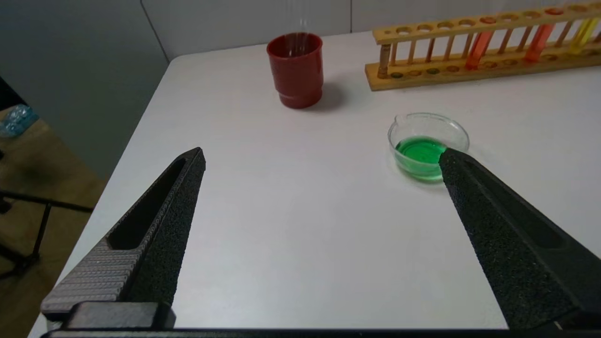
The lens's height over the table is 29.3 centimetres.
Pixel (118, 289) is 22.9 centimetres above the table.
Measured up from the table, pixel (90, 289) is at 23.1 centimetres.
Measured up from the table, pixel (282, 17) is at 4.2 centimetres.
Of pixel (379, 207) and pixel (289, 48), pixel (289, 48) is higher.
